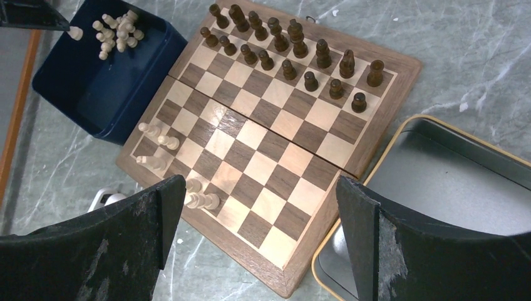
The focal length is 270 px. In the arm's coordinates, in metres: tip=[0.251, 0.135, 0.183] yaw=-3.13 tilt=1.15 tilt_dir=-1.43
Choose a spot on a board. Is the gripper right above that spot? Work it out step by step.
Board: at (299, 120)
Going straight down, the gripper lands at: (304, 202)
Error right in the image ≈ -0.003 m
Error up in the image ≈ 0.091 m
Image right, in the arm's axes = (cos(yaw), sin(yaw)) = (cos(-3.13), sin(-3.13)) = (-1.000, -0.012)
Image up, in the arm's axes = (-sin(yaw), cos(yaw)) = (0.012, -1.000)
Move = error right * image right + error up * image up = -0.003 * (-1.000, -0.012) + 0.091 * (0.012, -1.000) = (0.004, -0.091) m
Goal = tip + move = (0.251, 0.135) + (0.004, -0.091) = (0.255, 0.044) m
Length of the move = sqrt(0.004^2 + (-0.091)^2) = 0.091 m
Lined up (within 0.02 m)? 0.091 >= 0.02, so no
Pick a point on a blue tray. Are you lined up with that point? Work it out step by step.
Blue tray: at (98, 90)
Going straight down, the gripper lands at: (304, 202)
Error right in the image ≈ -0.338 m
Error up in the image ≈ 0.186 m
Image right, in the arm's axes = (cos(yaw), sin(yaw)) = (cos(-3.13), sin(-3.13)) = (-1.000, -0.012)
Image up, in the arm's axes = (-sin(yaw), cos(yaw)) = (0.012, -1.000)
Move = error right * image right + error up * image up = -0.338 * (-1.000, -0.012) + 0.186 * (0.012, -1.000) = (0.340, -0.182) m
Goal = tip + move = (0.251, 0.135) + (0.340, -0.182) = (0.591, -0.047) m
Length of the move = sqrt(0.340^2 + (-0.182)^2) = 0.386 m
Lined up (within 0.02 m)? 0.386 >= 0.02, so no
